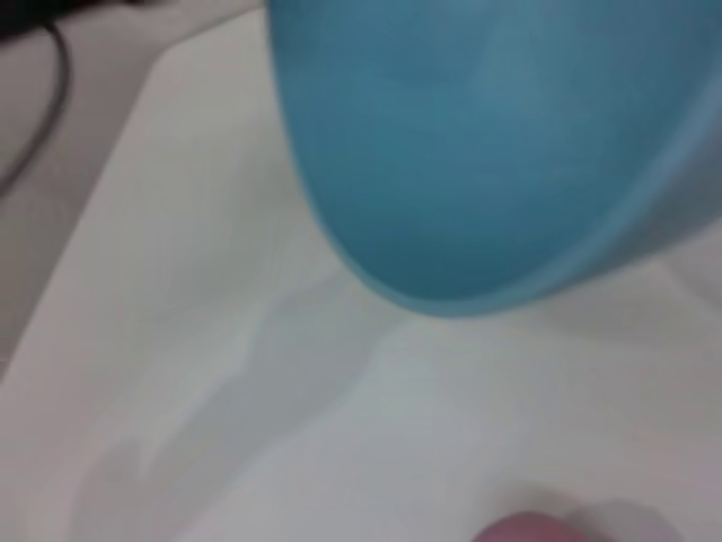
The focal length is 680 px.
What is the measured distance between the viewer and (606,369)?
9.23 inches
